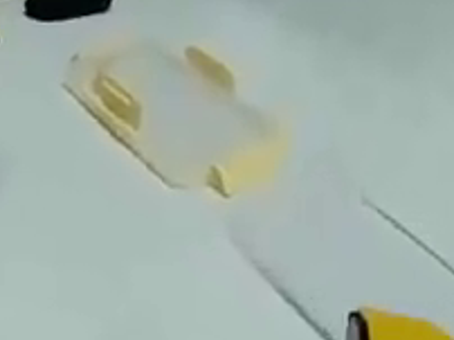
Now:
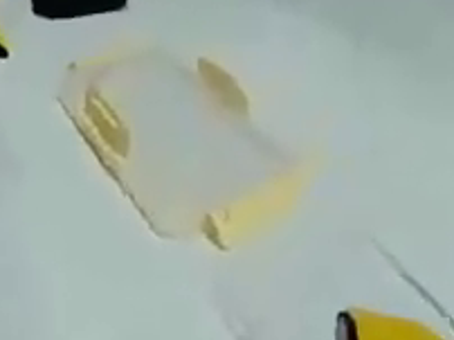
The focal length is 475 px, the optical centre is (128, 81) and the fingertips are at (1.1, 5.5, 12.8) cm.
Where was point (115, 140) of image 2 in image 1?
[127, 115]
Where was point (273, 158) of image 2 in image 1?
[262, 127]
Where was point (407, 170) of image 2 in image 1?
[378, 135]
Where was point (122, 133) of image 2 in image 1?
[134, 109]
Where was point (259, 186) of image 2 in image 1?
[253, 149]
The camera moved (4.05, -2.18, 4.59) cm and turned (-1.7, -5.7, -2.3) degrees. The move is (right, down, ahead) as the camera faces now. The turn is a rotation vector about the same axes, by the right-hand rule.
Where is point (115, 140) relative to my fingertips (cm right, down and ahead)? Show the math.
In image 1: (127, 115)
Lens distortion: small
Without the rotation = (127, 115) rotated by (1.7, 5.7, 2.3) degrees = (173, 102)
Shift in x = 173 - 115 = 58 px
Pixels from centre = 173 - 128 = 45 px
Depth = (focal length × move right - pixels from centre × move ahead) / shift = (475 × 4.05 - 45 × 4.59) / 58 = (1923.75 - 206.55) / 58 = 1717.2 / 58 = 29.6 cm
Right of the camera = (x - centre x) × depth / focal length = (115 - 128) × 29.6 / 475 = -0.8 cm
Down from the camera = (y - centre y) × depth / focal length = (140 - 81) × 29.6 / 475 = 3.7 cm
From the fingertips = (right, down, depth) - fingertips = (-0.8, 3.7, 29.6) - (1.1, 5.5, 12.8) = (-1.9, -1.8, 16.8) cm
If I closed now, would that point be between the fingertips? no
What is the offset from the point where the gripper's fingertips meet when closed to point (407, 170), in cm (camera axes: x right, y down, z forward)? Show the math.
In image 1: (378, 135)
Lens distortion: too large to triangulate
Depth by eye ≈ 29.4 cm
Right of the camera ≈ 20.0 cm
Down from the camera ≈ 6.3 cm
From the fingertips = (right, down, depth) - fingertips = (20.0, 6.3, 29.4) - (1.1, 5.5, 12.8) = (18.9, 0.8, 16.6) cm
If I closed now, would that point be between the fingertips? no
